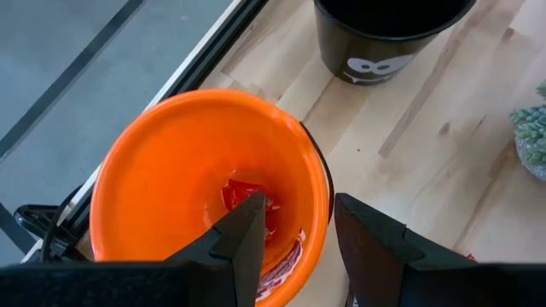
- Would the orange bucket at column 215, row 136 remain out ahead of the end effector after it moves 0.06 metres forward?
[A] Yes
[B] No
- [A] Yes
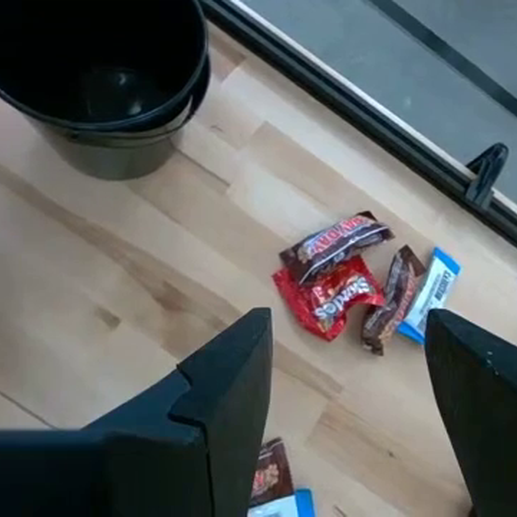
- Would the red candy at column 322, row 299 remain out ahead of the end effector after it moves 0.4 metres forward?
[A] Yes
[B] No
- [B] No
